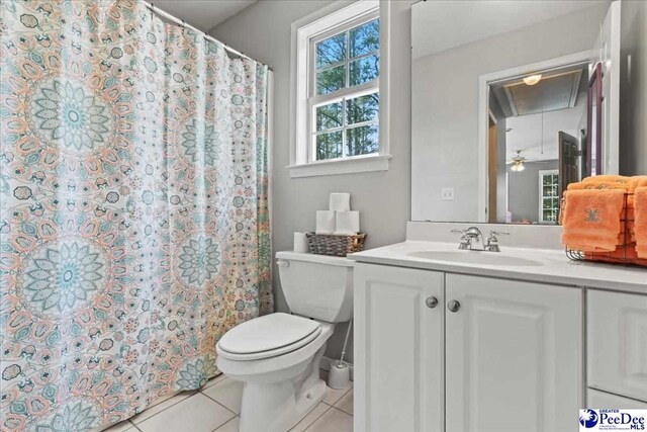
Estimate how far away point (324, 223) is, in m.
1.767
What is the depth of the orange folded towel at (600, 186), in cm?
95.3
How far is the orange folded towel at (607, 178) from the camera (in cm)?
97.0
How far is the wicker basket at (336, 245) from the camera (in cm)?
168.0
